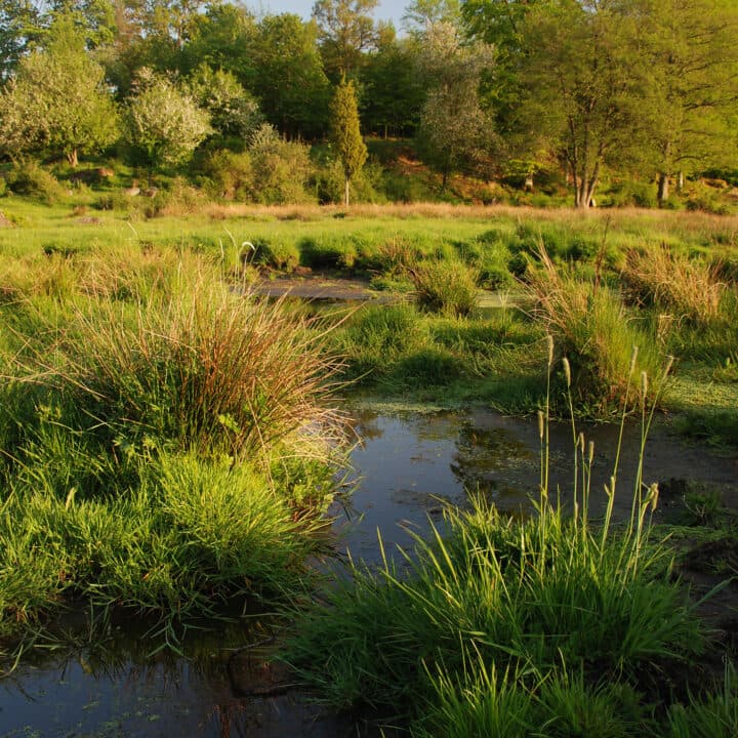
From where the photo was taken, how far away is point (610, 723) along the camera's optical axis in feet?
7.87

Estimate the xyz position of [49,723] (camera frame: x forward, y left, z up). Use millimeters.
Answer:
(3020, 1293, -1434)

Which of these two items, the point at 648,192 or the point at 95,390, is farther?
the point at 648,192

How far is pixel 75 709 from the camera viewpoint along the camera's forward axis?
310cm

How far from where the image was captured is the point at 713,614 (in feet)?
10.7

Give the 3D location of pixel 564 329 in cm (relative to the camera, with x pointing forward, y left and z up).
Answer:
(707, -185, 37)

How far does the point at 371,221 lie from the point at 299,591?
65.6 ft

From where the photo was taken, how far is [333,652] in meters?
3.15

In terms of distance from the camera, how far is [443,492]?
515cm

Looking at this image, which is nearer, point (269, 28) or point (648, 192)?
point (648, 192)

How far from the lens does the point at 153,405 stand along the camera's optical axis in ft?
14.9

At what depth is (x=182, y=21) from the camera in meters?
67.4

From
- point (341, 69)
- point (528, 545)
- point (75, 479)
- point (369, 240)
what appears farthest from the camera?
point (341, 69)

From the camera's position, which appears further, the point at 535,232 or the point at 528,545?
the point at 535,232

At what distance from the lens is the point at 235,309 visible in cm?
486

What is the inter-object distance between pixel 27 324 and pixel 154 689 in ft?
17.4

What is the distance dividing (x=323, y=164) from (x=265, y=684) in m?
40.3

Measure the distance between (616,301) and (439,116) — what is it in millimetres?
37742

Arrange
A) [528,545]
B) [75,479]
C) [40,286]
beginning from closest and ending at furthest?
[528,545] < [75,479] < [40,286]

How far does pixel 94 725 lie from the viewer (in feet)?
9.84

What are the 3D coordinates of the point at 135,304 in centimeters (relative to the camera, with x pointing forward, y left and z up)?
(617, 193, 53)

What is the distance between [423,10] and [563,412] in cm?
5901

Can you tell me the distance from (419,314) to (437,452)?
502 cm
